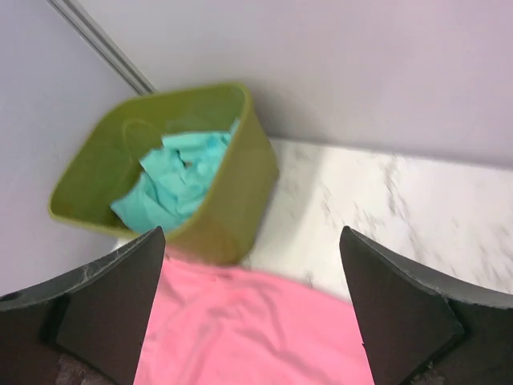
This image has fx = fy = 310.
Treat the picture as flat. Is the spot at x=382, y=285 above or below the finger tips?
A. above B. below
B
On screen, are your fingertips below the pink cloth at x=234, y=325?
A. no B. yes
A
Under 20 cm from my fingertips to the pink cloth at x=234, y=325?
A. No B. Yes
A
